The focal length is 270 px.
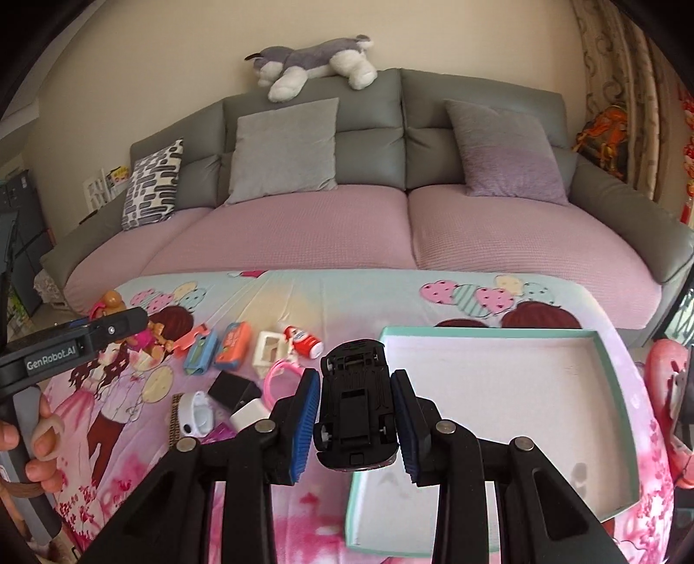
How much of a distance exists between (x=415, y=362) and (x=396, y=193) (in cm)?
70.0

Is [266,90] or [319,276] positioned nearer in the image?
[319,276]

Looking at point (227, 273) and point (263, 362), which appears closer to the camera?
point (263, 362)

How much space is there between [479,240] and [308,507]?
53.2 centimetres

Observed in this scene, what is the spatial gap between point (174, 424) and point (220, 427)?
0.207ft

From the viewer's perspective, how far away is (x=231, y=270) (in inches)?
20.36

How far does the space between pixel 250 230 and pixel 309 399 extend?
0.631 meters

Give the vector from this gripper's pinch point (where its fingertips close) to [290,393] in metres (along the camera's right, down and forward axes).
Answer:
(-0.069, 0.059, 0.150)

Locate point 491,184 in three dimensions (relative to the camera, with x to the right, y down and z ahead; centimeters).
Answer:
(42.0, -37.1, 66.6)

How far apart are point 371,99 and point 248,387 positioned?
3.384 feet

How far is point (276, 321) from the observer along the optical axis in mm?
365

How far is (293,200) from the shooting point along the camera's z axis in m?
0.741

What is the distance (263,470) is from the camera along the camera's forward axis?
0.060 meters

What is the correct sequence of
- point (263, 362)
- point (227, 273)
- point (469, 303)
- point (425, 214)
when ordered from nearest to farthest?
point (263, 362) → point (469, 303) → point (227, 273) → point (425, 214)

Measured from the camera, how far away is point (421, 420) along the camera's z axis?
8.1cm

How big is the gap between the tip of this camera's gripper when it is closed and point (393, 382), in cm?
2.8

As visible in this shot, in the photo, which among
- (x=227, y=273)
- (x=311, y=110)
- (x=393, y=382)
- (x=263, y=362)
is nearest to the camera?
(x=393, y=382)

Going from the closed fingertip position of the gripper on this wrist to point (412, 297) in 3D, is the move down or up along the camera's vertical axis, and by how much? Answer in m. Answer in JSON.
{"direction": "up", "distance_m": 0.049}

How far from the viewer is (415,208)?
0.707 metres

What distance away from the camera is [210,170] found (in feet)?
3.095

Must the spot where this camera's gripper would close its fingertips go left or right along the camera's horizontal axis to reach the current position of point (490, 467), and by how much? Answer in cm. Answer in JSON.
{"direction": "right", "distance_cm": 4.2}

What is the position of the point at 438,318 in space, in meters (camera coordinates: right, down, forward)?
(0.113, 0.015, 0.338)

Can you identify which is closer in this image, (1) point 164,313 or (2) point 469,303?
(2) point 469,303

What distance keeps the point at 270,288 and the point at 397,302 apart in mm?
206

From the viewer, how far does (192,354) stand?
310 mm

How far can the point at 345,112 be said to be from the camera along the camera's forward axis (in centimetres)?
80.5

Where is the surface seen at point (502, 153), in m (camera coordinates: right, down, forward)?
(0.471, -0.480, 0.640)
